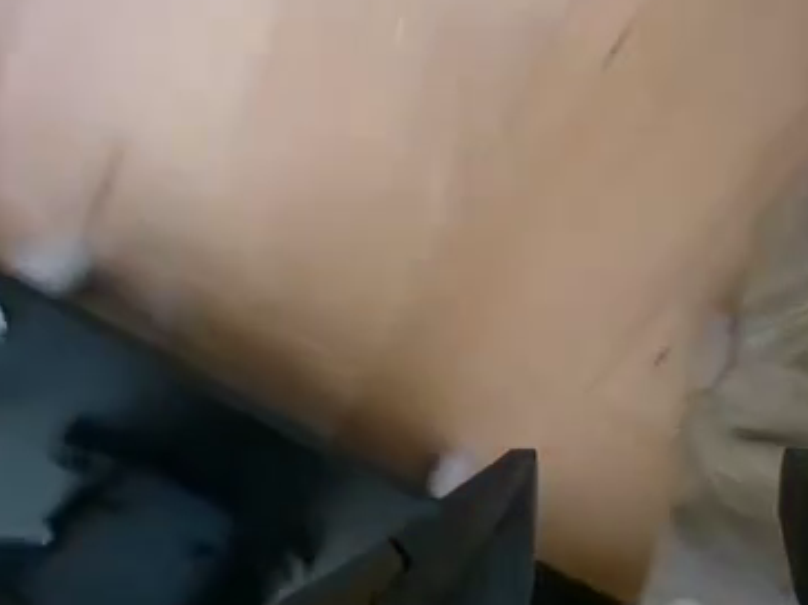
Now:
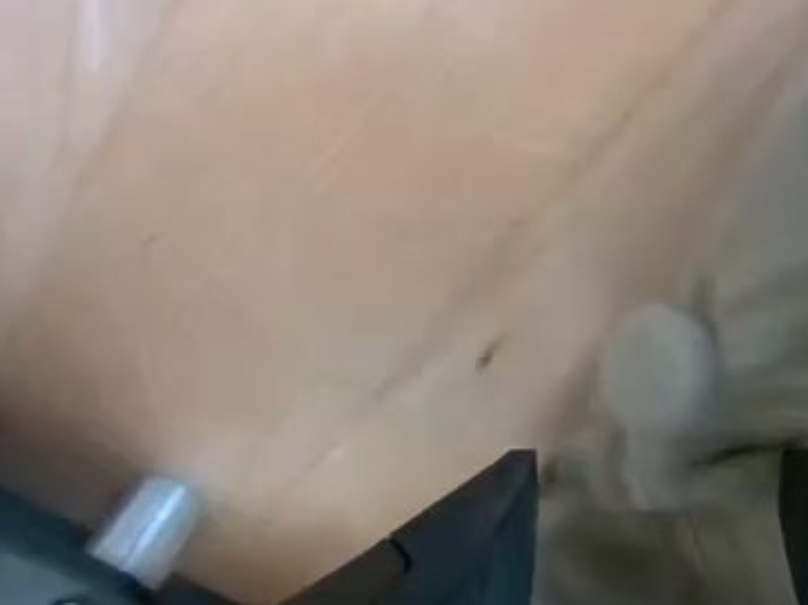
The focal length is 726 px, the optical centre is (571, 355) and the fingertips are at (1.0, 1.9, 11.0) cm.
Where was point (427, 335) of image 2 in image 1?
[620, 348]
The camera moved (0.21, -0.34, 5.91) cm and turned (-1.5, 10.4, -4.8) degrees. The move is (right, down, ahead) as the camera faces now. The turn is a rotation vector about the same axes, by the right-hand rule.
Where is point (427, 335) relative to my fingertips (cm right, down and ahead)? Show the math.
Same point in image 1: (620, 348)
Lens distortion: small
Corrected for the turn = (620, 348) rotated by (1.5, -10.4, 4.8) degrees = (489, 327)
Shift in x = 489 - 427 = 62 px
Pixels from centre = 489 - 571 = -82 px
Depth = (focal length * move right - pixels from centre * move ahead) / shift = (726 * 0.21 - (-82) * 5.91) / 62 = (152.46 - (-484.62)) / 62 = 637.08 / 62 = 10.3 cm
Right of the camera = (x - centre x) * depth / focal length = (427 - 571) * 10.3 / 726 = -2.0 cm
Down from the camera = (y - centre y) * depth / focal length = (335 - 355) * 10.3 / 726 = -0.3 cm
Offset = (right, down, depth) - fingertips = (-2.0, -0.3, 10.3) - (1.0, 1.9, 11.0) = (-3.0, -2.2, -0.7) cm
Between the fingers? no
